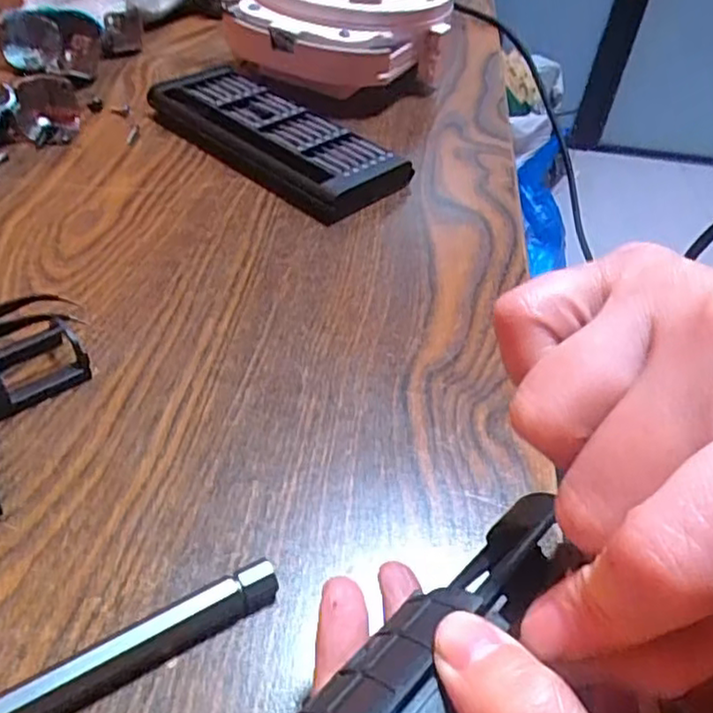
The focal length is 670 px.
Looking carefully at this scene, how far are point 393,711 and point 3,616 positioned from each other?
0.401 feet

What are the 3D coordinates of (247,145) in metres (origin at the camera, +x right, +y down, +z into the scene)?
(-0.060, -0.116, 0.369)

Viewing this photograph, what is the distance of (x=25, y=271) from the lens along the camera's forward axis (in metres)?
0.290

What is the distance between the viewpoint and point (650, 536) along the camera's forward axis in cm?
10.3

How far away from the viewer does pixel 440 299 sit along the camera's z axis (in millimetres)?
302

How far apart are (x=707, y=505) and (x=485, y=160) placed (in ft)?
1.090

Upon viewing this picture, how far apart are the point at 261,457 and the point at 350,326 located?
3.06 inches

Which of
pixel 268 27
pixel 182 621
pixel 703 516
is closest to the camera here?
pixel 703 516

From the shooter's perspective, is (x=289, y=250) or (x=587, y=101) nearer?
(x=289, y=250)

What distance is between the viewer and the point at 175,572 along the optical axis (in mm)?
198

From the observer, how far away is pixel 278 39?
1.361ft

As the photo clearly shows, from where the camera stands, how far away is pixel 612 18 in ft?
4.971

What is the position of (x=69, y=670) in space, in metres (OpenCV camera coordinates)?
(-0.072, 0.078, 0.167)

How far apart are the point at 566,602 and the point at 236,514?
0.391 feet

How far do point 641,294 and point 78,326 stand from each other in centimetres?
21.1

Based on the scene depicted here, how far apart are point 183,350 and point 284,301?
0.168ft

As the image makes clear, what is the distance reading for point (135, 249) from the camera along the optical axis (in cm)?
30.8

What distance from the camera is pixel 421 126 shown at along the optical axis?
42.5 centimetres

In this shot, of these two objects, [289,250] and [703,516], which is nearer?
[703,516]

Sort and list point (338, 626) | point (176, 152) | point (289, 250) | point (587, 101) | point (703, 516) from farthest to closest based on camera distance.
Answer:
point (587, 101) → point (176, 152) → point (289, 250) → point (338, 626) → point (703, 516)

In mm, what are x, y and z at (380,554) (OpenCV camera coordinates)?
(8, 63, 212)

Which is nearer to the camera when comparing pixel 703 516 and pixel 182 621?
pixel 703 516

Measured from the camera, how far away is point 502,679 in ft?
0.376
